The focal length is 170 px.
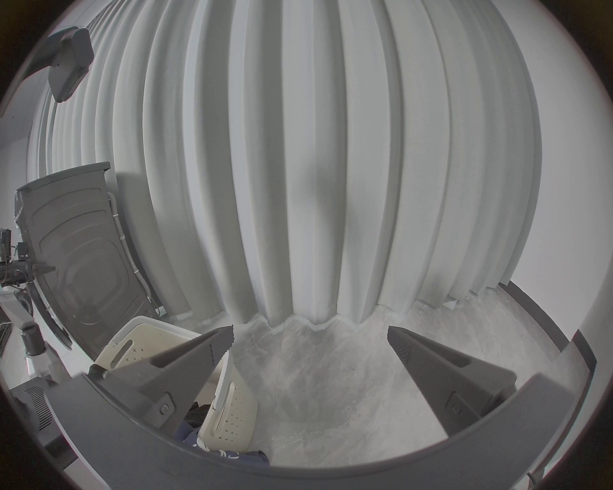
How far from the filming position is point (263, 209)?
53.1 centimetres

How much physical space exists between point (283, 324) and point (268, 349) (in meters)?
0.15

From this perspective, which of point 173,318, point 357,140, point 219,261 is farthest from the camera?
point 173,318

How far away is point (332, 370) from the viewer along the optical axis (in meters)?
0.54

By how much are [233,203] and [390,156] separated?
558 millimetres

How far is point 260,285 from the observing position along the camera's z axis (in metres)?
0.66

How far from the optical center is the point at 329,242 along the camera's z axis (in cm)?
60.3

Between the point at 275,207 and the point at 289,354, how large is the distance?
1.930 feet

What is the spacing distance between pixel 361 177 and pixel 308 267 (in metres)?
0.38

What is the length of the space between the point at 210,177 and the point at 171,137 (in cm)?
26.6

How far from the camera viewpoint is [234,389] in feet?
0.88

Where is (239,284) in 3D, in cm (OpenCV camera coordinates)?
(-29.1, 17.3, 68.3)

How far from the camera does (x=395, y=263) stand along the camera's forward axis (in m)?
0.69

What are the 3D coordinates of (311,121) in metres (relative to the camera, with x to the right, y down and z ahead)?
(0.012, -0.364, 0.421)

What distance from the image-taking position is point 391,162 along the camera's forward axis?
0.46m

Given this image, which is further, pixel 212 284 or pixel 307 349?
pixel 212 284

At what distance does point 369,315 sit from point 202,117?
1.07 m

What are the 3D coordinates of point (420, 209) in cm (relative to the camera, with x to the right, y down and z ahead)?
(43.0, -13.5, 55.2)

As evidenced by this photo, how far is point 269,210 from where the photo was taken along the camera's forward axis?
0.55 m

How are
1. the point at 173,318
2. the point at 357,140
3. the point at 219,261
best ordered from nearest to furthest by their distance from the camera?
1. the point at 357,140
2. the point at 219,261
3. the point at 173,318

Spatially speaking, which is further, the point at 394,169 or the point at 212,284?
the point at 212,284

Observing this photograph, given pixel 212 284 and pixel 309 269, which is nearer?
pixel 309 269

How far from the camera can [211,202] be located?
50.5 centimetres
